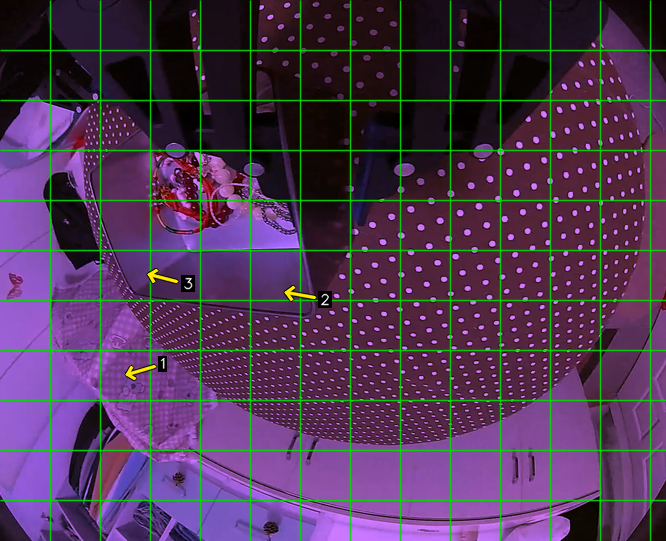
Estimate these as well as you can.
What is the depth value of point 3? 0.153 meters
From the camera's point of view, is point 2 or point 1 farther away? point 1
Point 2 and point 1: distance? 0.808 meters
